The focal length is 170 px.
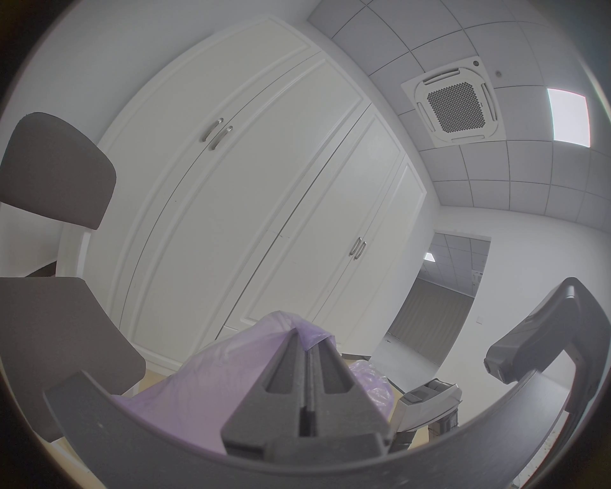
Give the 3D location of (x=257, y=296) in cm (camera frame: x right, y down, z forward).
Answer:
(-19.5, 20.8, 64.4)

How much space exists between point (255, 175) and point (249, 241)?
0.242 m

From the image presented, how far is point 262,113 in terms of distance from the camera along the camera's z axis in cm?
50.9

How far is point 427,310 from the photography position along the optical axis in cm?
522.1

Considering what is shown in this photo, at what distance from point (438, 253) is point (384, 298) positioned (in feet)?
10.318

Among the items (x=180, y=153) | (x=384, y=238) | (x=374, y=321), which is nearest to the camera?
(x=180, y=153)

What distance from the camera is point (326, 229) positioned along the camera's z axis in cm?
72.8

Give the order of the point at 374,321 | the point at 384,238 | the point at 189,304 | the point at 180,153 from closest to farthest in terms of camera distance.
1. the point at 180,153
2. the point at 189,304
3. the point at 384,238
4. the point at 374,321

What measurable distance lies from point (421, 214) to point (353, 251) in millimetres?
1939

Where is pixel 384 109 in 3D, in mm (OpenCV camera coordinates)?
(927, -1584, 1458)

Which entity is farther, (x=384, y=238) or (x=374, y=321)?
(x=374, y=321)

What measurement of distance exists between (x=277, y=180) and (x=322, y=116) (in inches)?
14.77

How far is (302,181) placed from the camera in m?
0.635

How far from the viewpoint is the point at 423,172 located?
1974 mm

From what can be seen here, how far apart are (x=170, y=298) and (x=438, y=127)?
2630mm

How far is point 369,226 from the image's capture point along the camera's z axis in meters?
0.848

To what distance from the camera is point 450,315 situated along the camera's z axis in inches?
176.47

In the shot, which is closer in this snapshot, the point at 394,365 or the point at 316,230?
the point at 316,230

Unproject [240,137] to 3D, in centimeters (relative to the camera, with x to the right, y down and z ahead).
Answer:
(-23.1, -38.3, 49.8)

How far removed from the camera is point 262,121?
51.6cm

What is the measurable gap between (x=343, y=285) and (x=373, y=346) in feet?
6.741

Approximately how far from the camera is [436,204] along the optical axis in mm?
2278

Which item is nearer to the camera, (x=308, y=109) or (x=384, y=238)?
(x=308, y=109)
